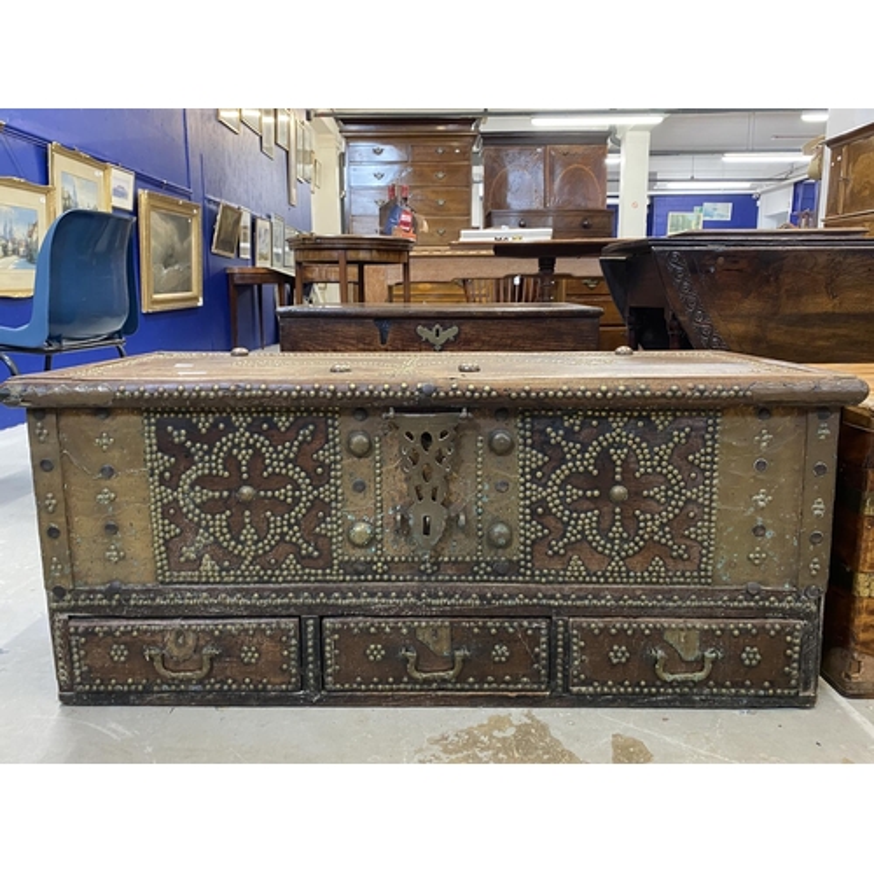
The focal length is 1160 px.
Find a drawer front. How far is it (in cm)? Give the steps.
Pixel: (691, 658)
Opposite edges: (570, 658), (817, 658)
Size in pixels = 817 - 570 = 247 px
Actual size ≈ 39.2 cm
Distance = focal length * actual size / size in pixels = 1160 * 39.2 / 247 = 184.1 cm
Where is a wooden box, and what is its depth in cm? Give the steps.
Pixel: (437, 327)
Opposite edges: (280, 327), (598, 324)
Size in pixels = sqrt((598 - 280)^2 + (327 - 324)^2) = 318 px
Actual size ≈ 90.3 cm
Distance = focal length * actual size / size in pixels = 1160 * 90.3 / 318 = 329.4 cm
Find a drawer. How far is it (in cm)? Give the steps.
Pixel: (184, 656)
Opposite edges: (70, 654), (298, 656)
Size in pixels = sqrt((298 - 70)^2 + (656 - 654)^2) = 228 px
Actual size ≈ 36.4 cm
Distance = focal length * actual size / size in pixels = 1160 * 36.4 / 228 = 185.2 cm
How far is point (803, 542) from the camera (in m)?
1.814
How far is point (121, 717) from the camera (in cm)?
182.8
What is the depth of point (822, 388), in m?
1.753
